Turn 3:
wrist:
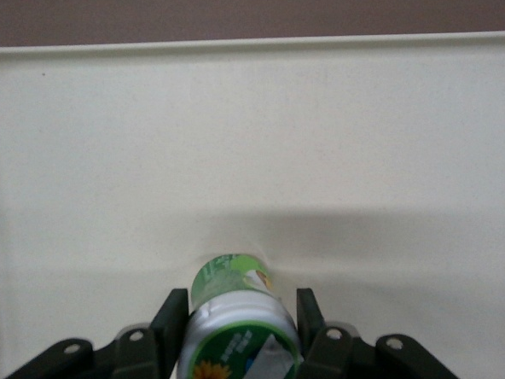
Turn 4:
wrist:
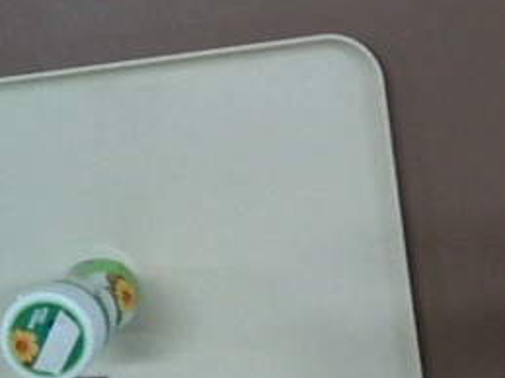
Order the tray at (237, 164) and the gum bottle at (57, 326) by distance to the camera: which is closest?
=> The gum bottle is nearer the lens.
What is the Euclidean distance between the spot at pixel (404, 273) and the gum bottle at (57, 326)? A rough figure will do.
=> About 0.21 m, straight-line.
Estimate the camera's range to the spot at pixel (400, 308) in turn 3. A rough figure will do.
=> 0.22 m, roughly.
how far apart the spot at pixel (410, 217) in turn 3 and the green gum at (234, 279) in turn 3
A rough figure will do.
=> 0.13 m or so.
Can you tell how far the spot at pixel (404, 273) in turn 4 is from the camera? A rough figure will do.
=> Depth: 0.50 m.
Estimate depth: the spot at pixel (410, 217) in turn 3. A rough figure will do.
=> Roughly 0.22 m from the viewpoint.
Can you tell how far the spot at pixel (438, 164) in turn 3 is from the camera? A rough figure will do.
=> Maybe 0.21 m.
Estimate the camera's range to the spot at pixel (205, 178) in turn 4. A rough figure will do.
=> The depth is 0.52 m.
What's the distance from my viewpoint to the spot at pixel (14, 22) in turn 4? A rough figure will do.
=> Looks like 0.53 m.
